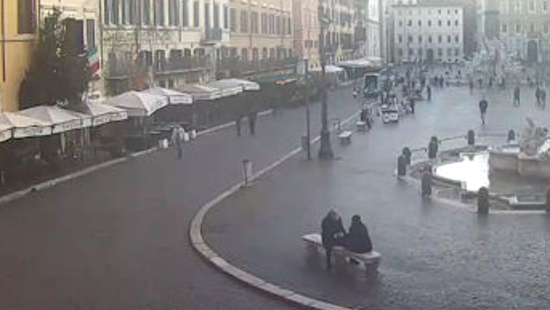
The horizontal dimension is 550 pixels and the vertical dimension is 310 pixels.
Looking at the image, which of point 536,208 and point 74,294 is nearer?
point 74,294

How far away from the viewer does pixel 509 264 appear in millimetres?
16694

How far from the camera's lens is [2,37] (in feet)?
106

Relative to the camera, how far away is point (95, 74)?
39.3 metres

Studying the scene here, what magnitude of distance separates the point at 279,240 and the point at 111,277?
4021 millimetres

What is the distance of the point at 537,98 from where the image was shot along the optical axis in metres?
62.1

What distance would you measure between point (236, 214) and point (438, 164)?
38.9ft

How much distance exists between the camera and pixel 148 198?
25.4 m

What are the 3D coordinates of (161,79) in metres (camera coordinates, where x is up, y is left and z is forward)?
(3.71, 5.59, 47.96)

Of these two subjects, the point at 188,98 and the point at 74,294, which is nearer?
the point at 74,294

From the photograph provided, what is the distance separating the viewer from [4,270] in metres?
17.2

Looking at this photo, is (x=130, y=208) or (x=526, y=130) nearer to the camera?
(x=130, y=208)

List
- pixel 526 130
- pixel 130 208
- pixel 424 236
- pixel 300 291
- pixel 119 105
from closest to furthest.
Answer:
pixel 300 291, pixel 424 236, pixel 130 208, pixel 526 130, pixel 119 105

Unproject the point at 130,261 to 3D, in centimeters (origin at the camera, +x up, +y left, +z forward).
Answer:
(-195, 263, 1770)

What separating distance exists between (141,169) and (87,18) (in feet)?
33.2

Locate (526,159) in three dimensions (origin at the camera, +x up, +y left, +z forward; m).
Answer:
(-0.14, -7.66, 28.44)

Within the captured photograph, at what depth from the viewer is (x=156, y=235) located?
20.2 meters

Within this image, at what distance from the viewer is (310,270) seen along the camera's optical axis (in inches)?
647

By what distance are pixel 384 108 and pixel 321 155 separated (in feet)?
64.4

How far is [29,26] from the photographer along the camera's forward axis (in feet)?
113

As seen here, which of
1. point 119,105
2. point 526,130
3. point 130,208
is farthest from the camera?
point 119,105

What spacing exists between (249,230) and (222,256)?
2719 mm

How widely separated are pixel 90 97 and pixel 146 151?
12.9 feet
